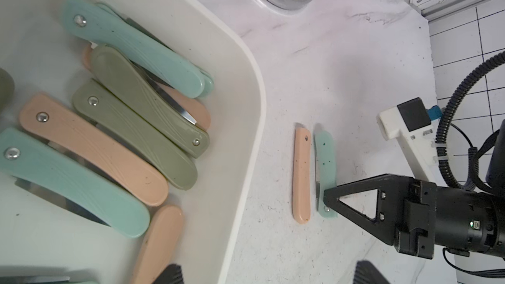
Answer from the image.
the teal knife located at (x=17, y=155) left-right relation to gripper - left
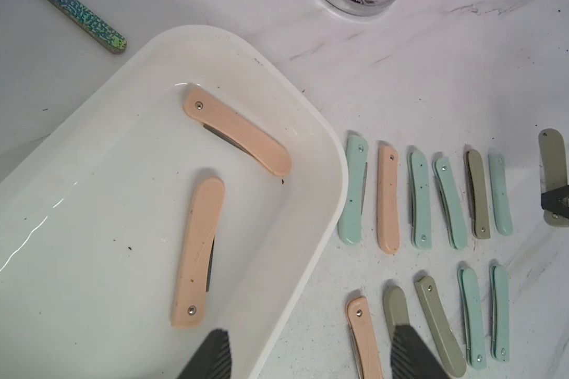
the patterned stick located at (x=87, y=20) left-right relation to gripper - left
